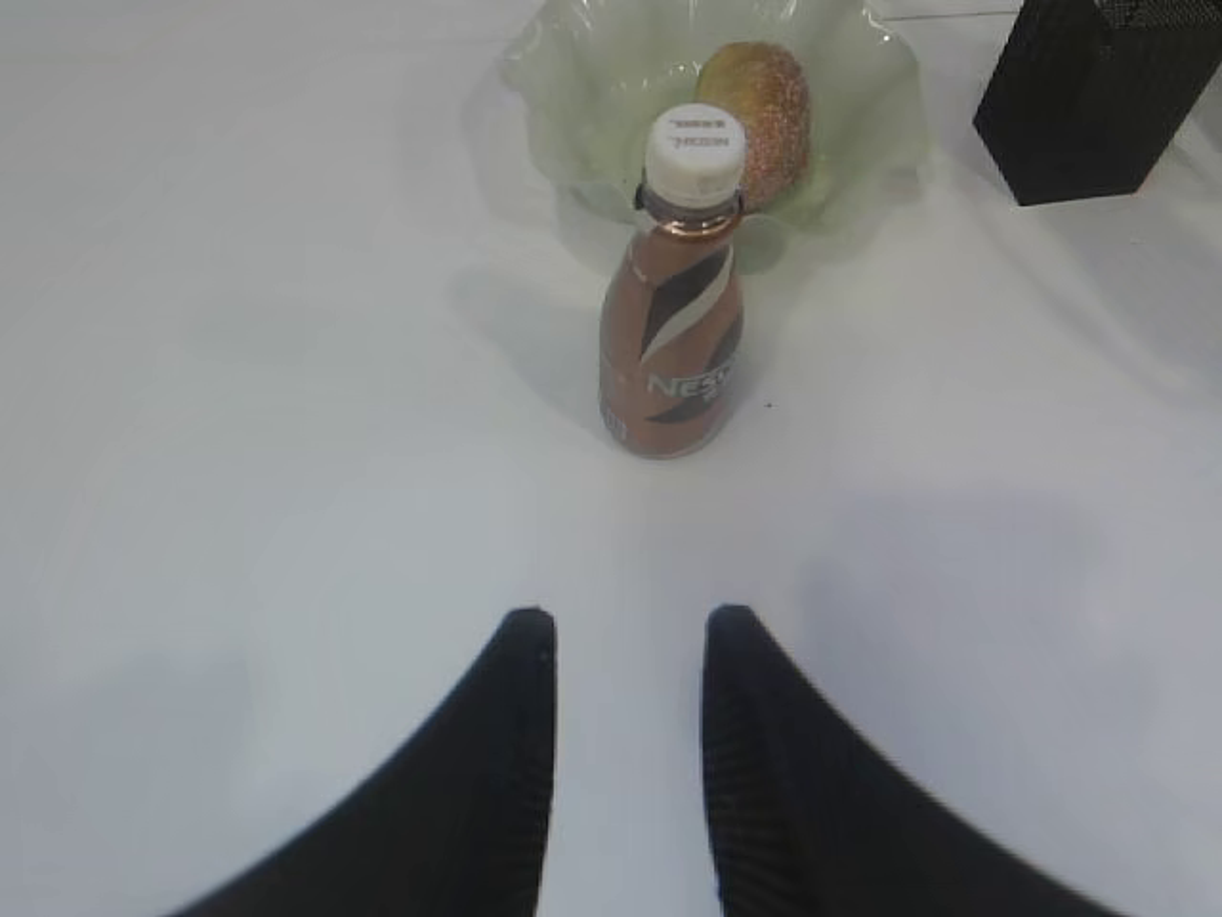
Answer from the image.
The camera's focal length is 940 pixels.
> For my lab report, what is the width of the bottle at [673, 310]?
1.8 in
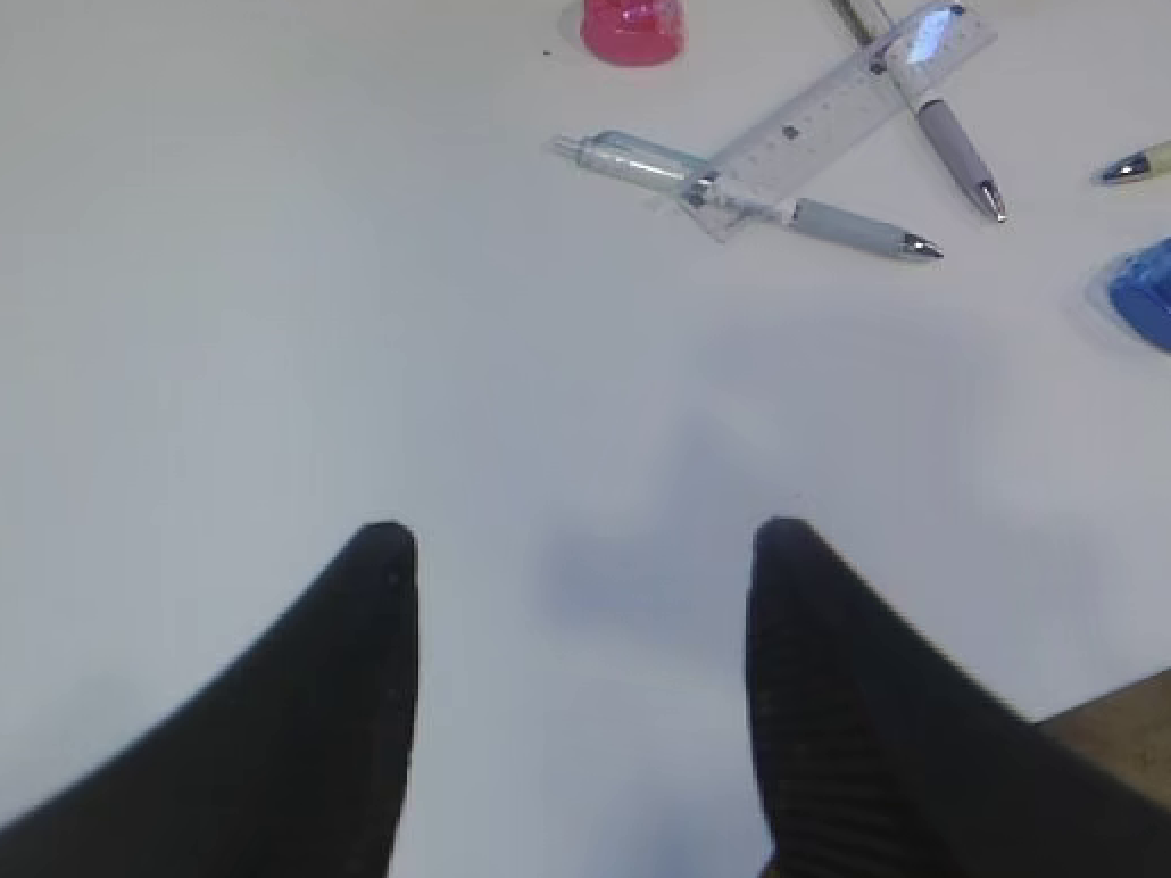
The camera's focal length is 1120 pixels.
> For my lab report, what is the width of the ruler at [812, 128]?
1.1 in
